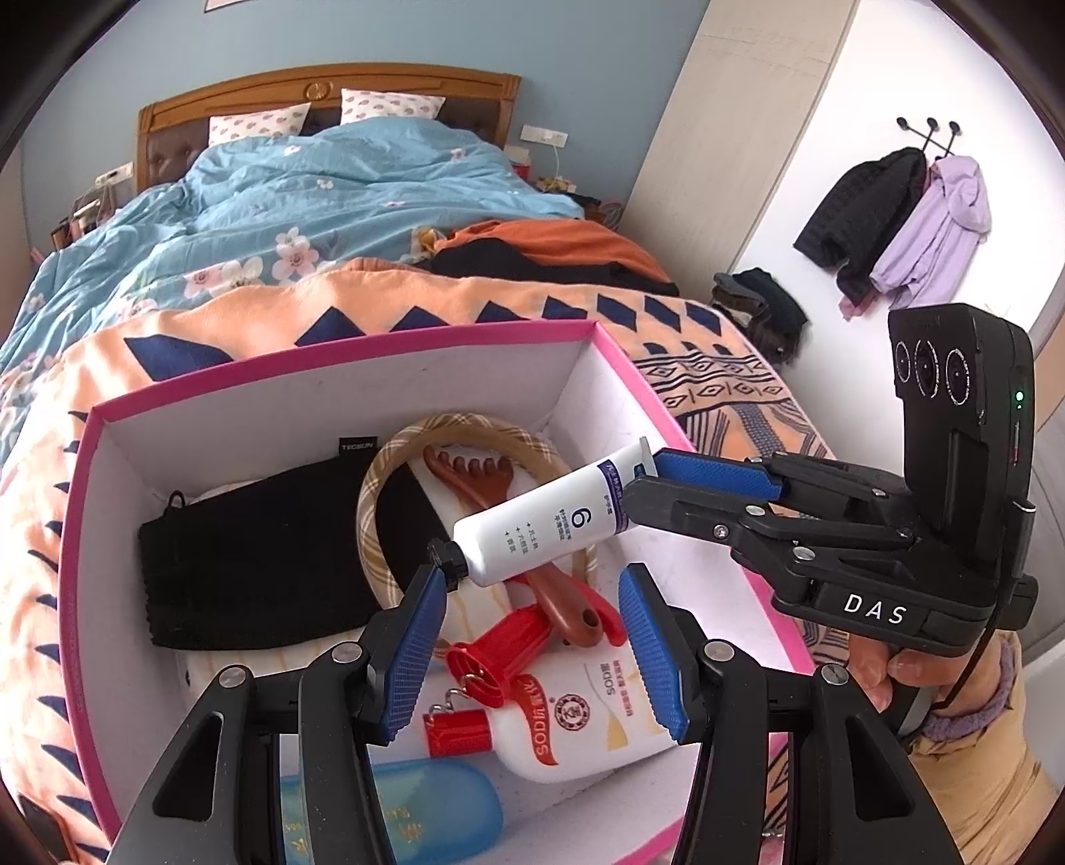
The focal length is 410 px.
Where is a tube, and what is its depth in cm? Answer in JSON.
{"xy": [574, 512], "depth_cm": 14.7}
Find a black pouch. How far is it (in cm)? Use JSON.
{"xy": [257, 565], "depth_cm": 17.1}
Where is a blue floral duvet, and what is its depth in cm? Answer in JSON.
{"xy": [264, 211], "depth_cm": 66.6}
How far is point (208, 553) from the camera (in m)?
0.16
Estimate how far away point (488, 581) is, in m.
0.13
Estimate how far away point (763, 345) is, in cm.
132.9
